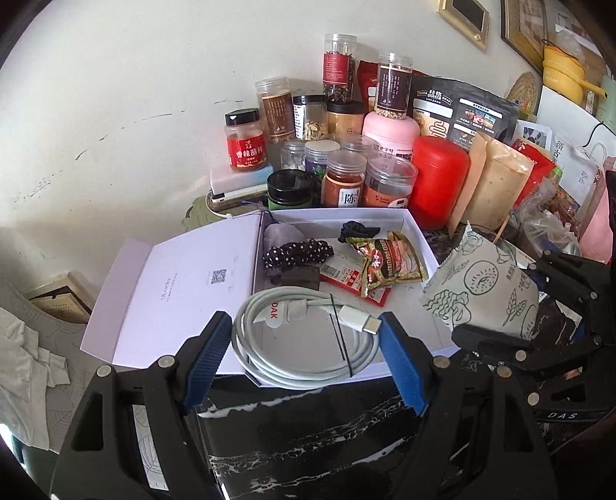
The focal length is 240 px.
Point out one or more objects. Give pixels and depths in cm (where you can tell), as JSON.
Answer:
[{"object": "white box", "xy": [420, 235], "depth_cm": 30.3}, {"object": "coiled cable", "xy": [304, 339]}]

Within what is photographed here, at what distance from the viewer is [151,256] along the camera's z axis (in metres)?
0.346

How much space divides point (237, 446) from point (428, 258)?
1.047 ft

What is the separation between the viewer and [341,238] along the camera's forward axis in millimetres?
333

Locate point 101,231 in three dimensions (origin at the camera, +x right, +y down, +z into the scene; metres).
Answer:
(-0.476, -0.039, 0.403)

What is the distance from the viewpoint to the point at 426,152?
314mm

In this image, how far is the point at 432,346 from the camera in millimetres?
240

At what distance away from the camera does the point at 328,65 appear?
32.5 cm

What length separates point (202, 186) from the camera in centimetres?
44.5

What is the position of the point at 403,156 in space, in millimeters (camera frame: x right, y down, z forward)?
(173, -161, 368)

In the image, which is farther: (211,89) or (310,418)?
(211,89)

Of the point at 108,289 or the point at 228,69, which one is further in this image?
the point at 228,69

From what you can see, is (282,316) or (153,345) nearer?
(282,316)

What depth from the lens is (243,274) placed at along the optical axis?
0.825ft

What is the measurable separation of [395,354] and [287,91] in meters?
0.404

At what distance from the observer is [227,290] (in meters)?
0.241

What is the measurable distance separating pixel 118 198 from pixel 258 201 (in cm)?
31.2

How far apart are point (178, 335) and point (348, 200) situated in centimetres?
29.3
